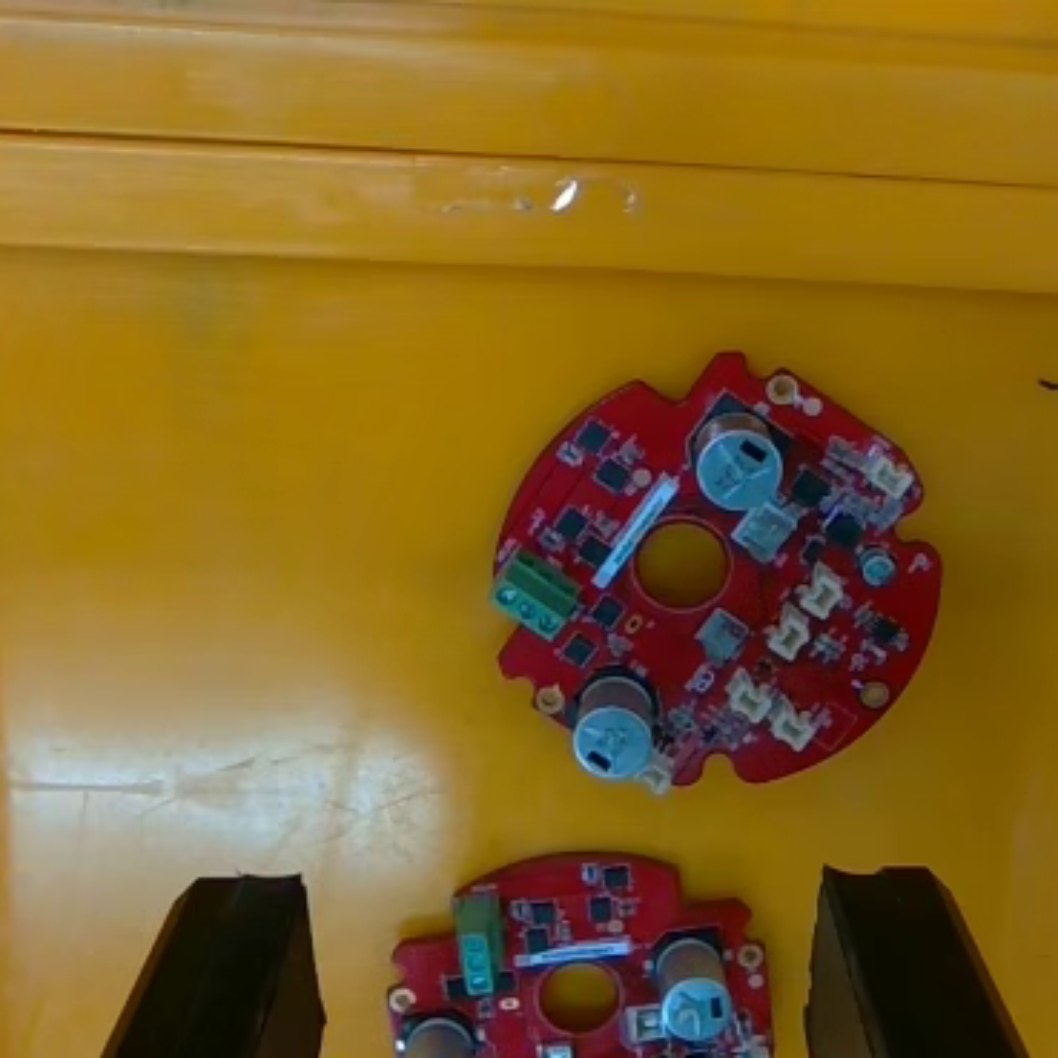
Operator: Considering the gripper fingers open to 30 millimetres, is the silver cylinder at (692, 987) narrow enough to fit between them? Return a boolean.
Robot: True
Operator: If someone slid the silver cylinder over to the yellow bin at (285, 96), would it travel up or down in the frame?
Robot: Up.
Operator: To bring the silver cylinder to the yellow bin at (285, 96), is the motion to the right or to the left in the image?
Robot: Left.
